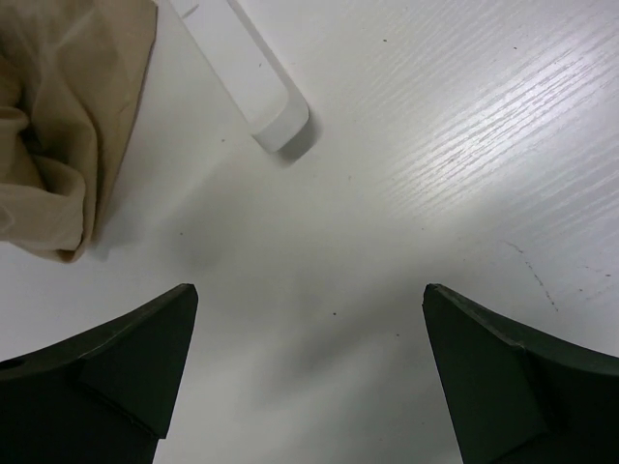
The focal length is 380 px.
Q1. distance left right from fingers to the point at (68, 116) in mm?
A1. Probably 173 millimeters left.

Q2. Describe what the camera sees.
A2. A pale surface with small dark specks and a few scuffs fills most of the view. A folded piece of tan cloth lies at the upper left, and near it a white bar-shaped object with a rounded end extends in from the top edge. Two dark gripper fingers reach in from the lower corners with nothing held between them.

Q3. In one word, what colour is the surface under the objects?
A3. White

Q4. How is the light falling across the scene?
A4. Unevenly, with a bright glare at upper right

